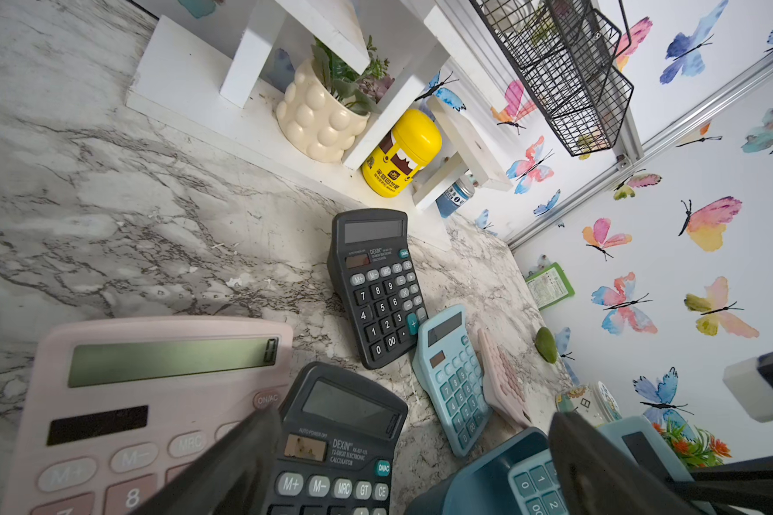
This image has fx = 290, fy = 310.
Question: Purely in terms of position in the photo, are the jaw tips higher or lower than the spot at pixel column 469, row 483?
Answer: higher

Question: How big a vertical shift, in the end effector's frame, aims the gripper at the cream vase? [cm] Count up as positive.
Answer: 6

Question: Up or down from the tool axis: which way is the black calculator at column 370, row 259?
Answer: down

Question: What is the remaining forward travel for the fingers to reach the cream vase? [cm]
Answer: 32

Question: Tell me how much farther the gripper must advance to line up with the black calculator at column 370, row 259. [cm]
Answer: 21

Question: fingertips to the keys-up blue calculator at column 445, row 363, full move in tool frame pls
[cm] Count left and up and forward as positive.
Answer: -4, -18, 20

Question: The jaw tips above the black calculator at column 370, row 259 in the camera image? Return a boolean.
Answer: false

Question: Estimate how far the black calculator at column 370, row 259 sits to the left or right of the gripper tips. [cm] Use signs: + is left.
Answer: 4

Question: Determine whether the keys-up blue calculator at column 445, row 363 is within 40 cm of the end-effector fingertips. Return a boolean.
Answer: true

